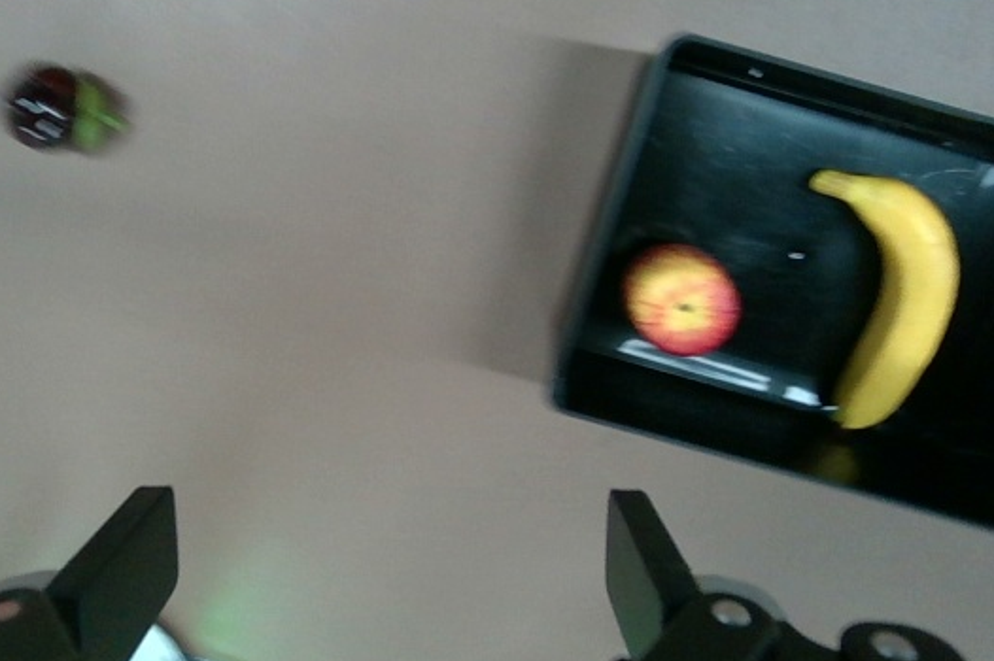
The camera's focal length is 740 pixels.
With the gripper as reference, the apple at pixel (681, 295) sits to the right.
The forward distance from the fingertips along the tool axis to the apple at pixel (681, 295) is 312 millimetres.
